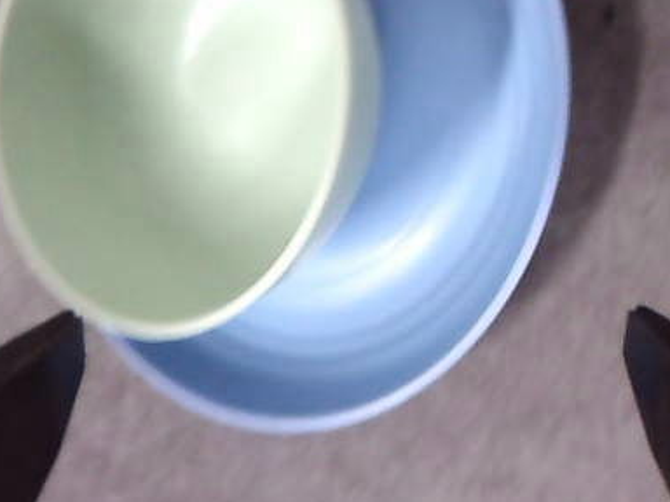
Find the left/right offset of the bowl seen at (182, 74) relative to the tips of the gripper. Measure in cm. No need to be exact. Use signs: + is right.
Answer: -6
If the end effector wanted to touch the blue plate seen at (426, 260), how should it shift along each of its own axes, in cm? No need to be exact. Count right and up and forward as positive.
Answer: (2, -5, 11)
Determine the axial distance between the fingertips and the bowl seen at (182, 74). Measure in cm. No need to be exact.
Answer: 17
